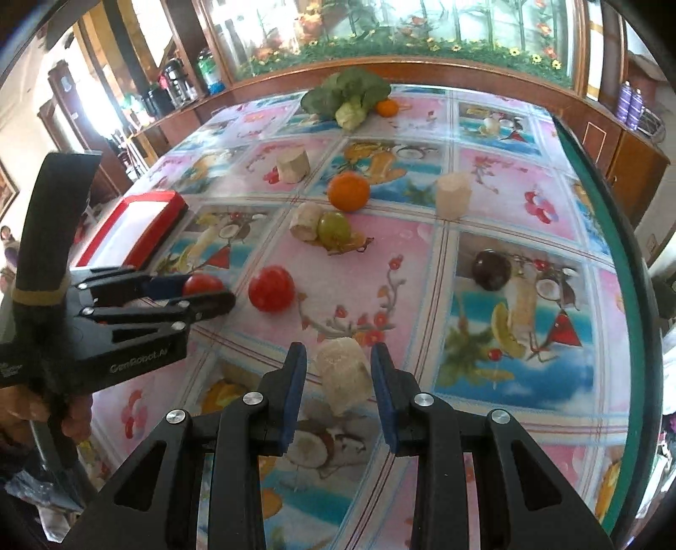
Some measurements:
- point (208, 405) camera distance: 6 inches
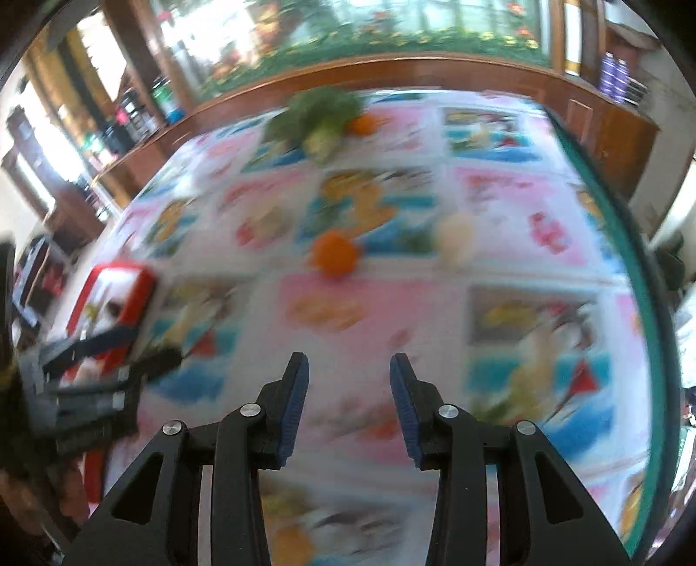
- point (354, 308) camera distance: 7 inches
